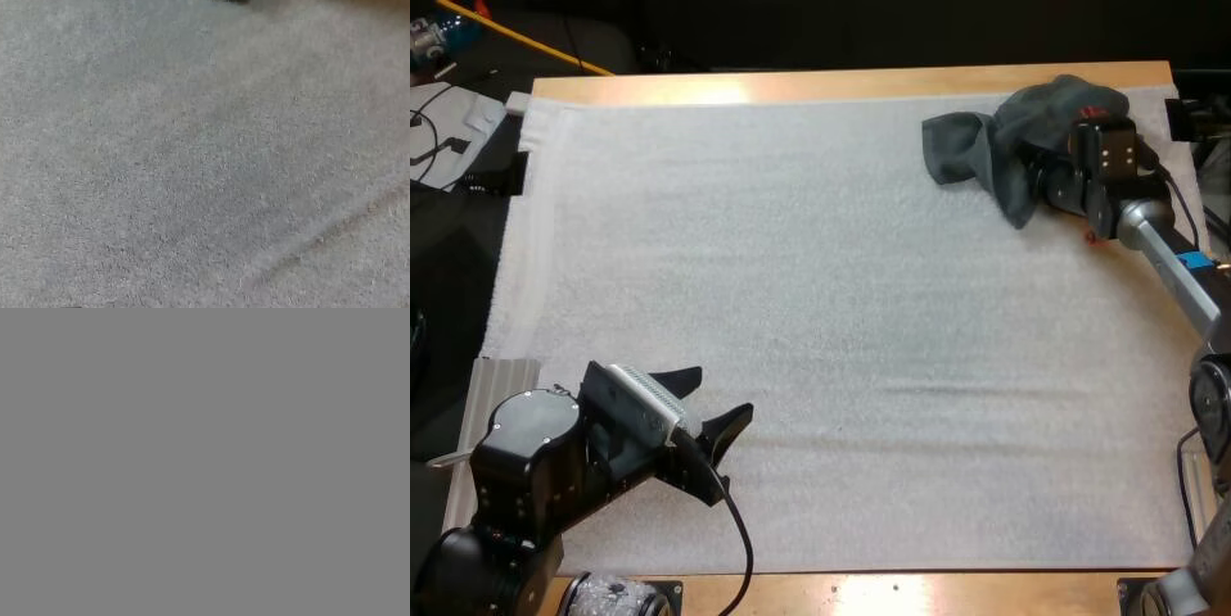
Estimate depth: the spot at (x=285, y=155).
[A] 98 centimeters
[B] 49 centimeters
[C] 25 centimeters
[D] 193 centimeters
[B]

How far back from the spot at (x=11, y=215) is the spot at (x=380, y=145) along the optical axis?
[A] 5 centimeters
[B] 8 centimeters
[B]

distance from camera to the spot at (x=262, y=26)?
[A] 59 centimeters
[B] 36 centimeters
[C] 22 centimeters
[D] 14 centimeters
[A]

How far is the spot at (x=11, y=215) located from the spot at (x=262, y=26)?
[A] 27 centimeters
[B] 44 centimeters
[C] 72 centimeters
[A]

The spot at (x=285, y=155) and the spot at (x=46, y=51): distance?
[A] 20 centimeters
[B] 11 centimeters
[A]

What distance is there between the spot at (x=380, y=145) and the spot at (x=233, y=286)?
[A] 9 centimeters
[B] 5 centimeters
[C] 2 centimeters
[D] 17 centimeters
[D]

